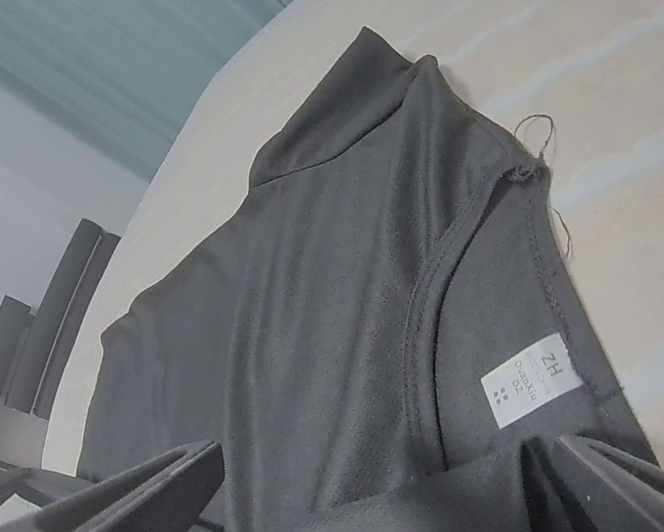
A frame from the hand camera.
Input: In this picture, how far from the camera is pixel (309, 150) in inches?
Output: 11.1 inches.
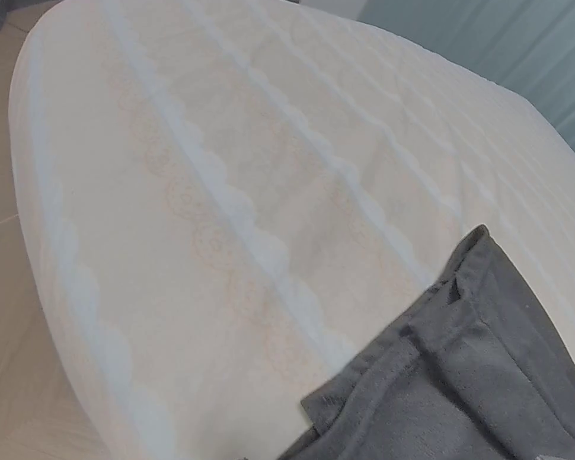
Input: In this picture, how far from the camera is pixel (201, 421) in inches?
Output: 3.8 inches.
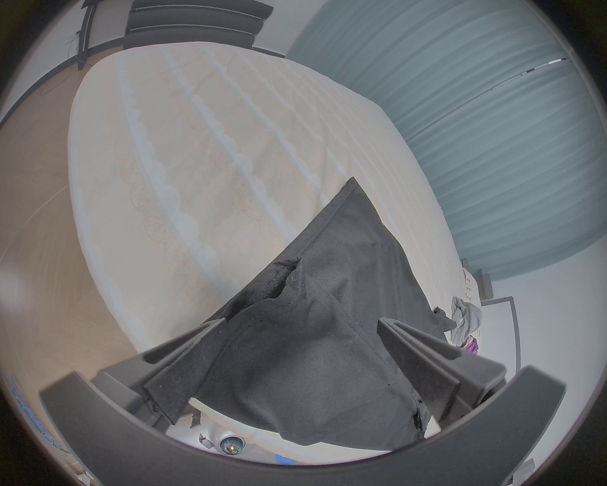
Input: In this picture, how far from the camera is pixel (335, 94) in inches?
Output: 15.9 inches.
